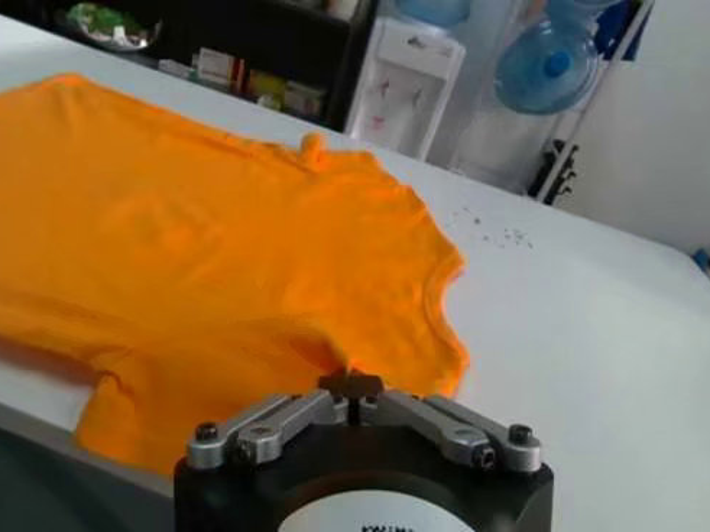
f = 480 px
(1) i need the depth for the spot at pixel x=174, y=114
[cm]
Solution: 60.1
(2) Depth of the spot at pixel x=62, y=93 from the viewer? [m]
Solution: 0.569
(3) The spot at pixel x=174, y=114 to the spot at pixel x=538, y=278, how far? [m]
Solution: 0.484
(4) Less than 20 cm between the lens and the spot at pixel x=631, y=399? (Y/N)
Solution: N.
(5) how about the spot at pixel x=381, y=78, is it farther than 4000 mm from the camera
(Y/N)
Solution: N.
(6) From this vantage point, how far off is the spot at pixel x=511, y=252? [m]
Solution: 0.576
